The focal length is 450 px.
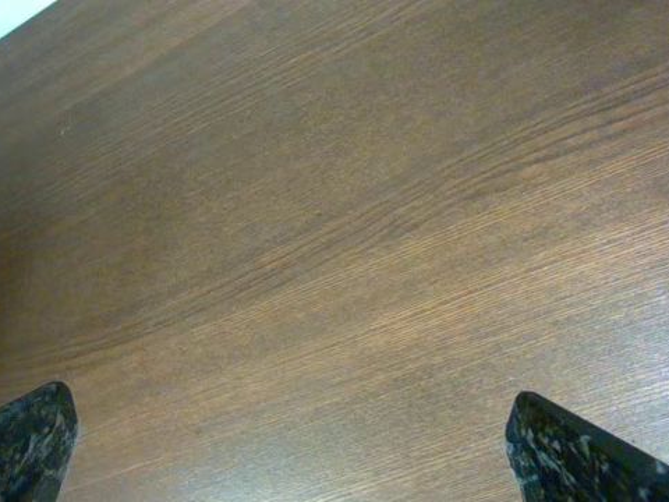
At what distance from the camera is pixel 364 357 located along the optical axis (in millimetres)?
360

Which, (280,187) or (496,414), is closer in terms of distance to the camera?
(496,414)

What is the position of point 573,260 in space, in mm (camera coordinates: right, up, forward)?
(170, -7, 335)

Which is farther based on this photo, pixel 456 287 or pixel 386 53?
pixel 386 53

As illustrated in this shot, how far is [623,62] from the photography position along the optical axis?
349 millimetres

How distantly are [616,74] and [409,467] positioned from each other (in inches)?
12.98

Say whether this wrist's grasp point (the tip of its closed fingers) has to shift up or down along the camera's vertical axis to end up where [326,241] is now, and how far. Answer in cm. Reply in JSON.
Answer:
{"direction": "up", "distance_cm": 4.2}

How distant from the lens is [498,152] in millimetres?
361

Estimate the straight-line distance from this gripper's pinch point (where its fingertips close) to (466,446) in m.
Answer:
0.279

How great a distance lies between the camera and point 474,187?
361 millimetres

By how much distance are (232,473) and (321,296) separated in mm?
166

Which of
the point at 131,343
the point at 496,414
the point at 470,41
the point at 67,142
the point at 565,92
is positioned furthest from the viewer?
the point at 67,142

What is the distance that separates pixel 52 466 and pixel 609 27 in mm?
434

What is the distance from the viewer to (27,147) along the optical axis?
1.602 ft

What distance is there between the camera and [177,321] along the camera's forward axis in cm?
40.6

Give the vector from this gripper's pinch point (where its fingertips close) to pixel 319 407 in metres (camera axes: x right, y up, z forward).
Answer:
(-0.004, -0.091, 0.267)

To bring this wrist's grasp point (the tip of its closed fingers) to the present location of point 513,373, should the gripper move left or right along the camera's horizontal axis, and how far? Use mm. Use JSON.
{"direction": "right", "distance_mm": 136}

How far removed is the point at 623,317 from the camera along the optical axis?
1.056ft

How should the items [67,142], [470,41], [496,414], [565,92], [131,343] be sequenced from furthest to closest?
[67,142], [131,343], [470,41], [565,92], [496,414]

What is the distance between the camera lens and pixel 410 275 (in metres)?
0.362

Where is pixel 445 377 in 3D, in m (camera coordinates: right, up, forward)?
(0.082, -0.094, 0.343)

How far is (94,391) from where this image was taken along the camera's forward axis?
0.416 m

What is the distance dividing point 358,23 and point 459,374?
1.024ft

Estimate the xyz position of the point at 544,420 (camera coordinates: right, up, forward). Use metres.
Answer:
(0.040, -0.032, 0.088)

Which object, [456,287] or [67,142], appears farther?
[67,142]

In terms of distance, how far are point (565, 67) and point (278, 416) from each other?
0.355 m

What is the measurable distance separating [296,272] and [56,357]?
0.267 m
